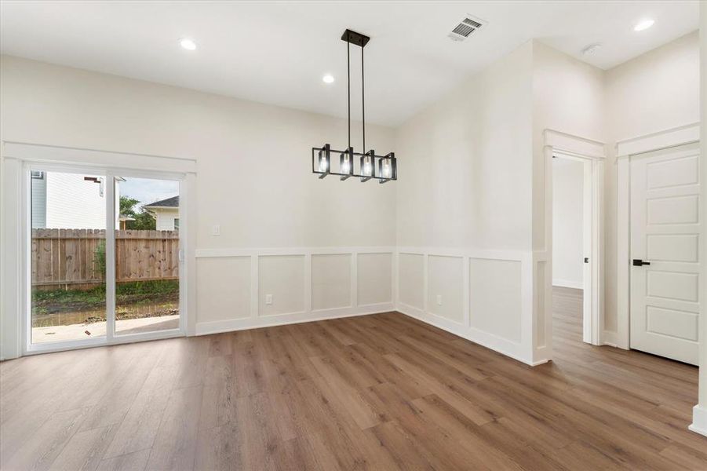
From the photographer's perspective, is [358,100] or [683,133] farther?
[358,100]

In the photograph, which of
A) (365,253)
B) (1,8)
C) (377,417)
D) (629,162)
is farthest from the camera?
(365,253)

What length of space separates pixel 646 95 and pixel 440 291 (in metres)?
3.07

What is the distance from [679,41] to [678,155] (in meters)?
1.09

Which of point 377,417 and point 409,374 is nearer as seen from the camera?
point 377,417

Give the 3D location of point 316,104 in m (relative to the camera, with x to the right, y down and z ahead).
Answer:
(-0.53, -1.88, 4.09)

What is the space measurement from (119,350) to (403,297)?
3801mm

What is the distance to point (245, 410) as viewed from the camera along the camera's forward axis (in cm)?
206

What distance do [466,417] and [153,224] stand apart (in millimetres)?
3947

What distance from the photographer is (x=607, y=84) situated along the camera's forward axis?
3.29 metres

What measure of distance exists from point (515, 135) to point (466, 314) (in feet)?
6.90

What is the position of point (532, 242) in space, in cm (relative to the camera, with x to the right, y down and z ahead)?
(175, 7, 279)

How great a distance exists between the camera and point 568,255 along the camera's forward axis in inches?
283

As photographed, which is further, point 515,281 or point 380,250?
point 380,250

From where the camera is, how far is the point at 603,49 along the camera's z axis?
2912 millimetres

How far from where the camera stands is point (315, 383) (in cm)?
246

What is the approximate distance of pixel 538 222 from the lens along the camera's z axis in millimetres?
2830

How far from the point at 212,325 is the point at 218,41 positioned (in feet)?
10.7

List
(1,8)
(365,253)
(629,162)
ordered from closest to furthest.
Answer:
(1,8) → (629,162) → (365,253)

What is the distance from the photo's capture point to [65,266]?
328cm

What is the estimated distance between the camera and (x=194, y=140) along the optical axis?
3701mm

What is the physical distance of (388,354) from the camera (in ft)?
10.0

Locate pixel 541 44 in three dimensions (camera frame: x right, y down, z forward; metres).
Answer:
(1.88, -1.91, 2.85)
